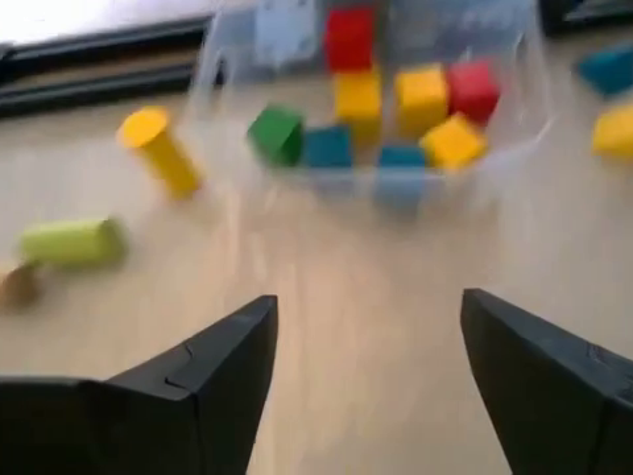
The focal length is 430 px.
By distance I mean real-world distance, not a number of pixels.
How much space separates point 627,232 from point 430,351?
0.140 metres

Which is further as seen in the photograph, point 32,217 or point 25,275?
point 32,217

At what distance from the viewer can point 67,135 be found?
35.7 centimetres

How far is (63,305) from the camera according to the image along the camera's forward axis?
28.5 cm

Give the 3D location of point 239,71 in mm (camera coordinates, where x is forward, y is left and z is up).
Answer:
(348, 63, 135)

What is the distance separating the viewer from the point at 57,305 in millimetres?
285

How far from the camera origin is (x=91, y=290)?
11.27 inches

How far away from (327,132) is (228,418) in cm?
22.3

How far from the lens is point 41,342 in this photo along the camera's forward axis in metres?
0.275

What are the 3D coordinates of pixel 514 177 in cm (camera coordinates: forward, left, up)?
(27.8, -13.1, 3.9)

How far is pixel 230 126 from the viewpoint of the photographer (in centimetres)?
33.4

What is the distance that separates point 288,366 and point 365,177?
4.59 inches

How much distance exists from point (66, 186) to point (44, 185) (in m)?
0.021

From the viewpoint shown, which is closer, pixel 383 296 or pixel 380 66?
pixel 383 296

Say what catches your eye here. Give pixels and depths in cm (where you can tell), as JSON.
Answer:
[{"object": "yellow block", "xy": [628, 124], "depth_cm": 27.2}, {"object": "small clear bin", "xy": [479, 139]}, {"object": "green cylinder", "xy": [71, 240], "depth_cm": 27.8}, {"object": "blue block", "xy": [609, 69], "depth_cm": 29.1}, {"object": "yellow cylinder", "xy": [158, 148], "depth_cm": 27.0}]

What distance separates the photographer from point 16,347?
276mm

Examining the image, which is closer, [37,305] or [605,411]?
[605,411]

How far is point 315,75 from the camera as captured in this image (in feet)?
1.128
